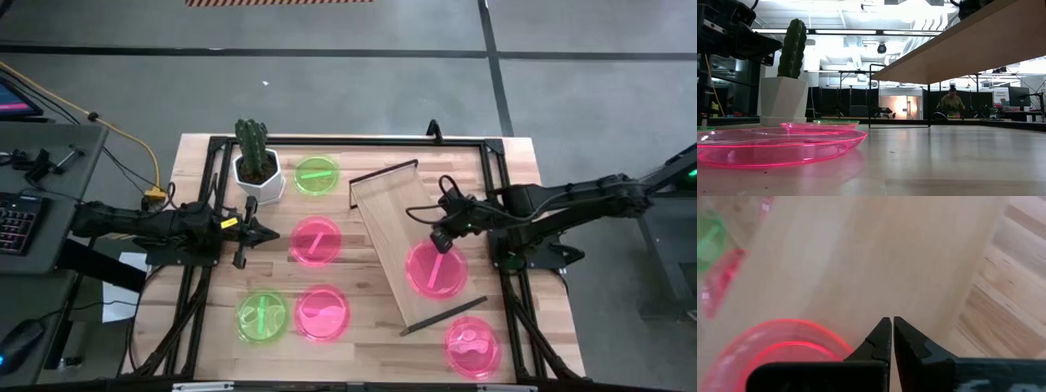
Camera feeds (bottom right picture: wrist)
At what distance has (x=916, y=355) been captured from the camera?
62 mm

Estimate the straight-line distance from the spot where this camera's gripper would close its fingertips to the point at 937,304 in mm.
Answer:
167

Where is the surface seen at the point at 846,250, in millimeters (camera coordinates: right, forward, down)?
(-49, 312, -76)

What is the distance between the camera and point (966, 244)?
10.20 inches

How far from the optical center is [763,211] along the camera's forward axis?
1.268ft

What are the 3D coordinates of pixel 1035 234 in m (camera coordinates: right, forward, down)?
(0.214, 0.237, -0.080)

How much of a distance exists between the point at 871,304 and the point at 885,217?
0.496 ft

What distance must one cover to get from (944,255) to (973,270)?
45 mm

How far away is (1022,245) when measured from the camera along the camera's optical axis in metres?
0.24

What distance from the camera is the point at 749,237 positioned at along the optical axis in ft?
1.26

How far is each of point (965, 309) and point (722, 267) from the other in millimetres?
493

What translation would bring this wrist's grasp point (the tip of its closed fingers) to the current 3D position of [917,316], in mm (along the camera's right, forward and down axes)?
(52, 152, 14)

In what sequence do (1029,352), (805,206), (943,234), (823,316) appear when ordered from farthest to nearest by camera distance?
(805,206), (823,316), (943,234), (1029,352)

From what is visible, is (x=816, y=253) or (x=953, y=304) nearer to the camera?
(x=953, y=304)

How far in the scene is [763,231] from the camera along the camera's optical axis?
37.6 cm

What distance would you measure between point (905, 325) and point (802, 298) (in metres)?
0.28

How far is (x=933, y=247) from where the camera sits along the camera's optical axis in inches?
10.69

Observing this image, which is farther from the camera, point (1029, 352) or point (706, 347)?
point (706, 347)

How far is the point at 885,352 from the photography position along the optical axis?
64mm

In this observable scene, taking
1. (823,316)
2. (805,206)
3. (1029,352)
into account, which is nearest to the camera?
(1029,352)

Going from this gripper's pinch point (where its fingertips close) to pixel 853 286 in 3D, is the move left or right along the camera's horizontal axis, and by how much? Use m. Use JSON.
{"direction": "left", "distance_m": 0.047}

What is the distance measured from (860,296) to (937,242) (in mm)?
145

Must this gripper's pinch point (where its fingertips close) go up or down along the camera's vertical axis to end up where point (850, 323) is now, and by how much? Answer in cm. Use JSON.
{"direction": "down", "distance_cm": 2.8}

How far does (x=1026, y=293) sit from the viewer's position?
0.750 ft

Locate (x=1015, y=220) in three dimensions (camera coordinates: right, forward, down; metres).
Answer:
(0.196, 0.247, -0.103)

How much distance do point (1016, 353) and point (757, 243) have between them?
487 mm

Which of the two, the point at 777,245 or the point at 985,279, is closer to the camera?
the point at 985,279
